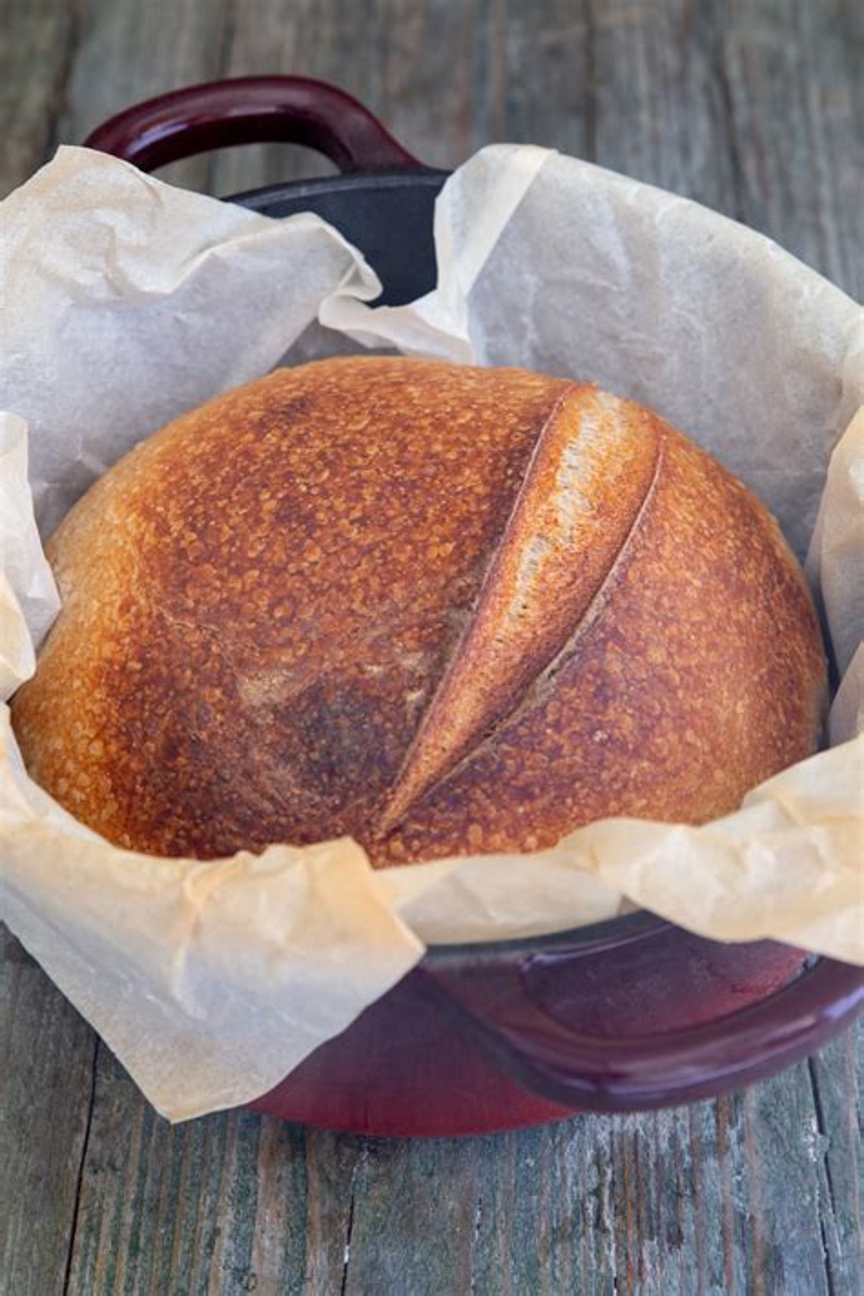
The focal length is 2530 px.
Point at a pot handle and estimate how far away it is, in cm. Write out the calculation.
Position in the image: (644, 1054)
Edge pixels: (440, 1003), (833, 1032)
Size in pixels = √((833 − 440)² + (1032 − 1003)²) = 394 px
Real size ≈ 9.8 cm
Distance = focal length × real size / size in pixels = 2530 × 9.8 / 394 = 62.9 cm
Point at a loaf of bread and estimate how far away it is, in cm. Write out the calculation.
Position in the image: (418, 620)
Edge pixels: (46, 642), (812, 609)
Size in pixels = √((812 − 46)² + (642 − 609)²) = 767 px
Real size ≈ 21.8 cm
Distance = focal length × real size / size in pixels = 2530 × 21.8 / 767 = 71.9 cm
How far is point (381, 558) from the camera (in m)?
0.72
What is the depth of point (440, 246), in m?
0.83
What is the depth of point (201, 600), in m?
0.73
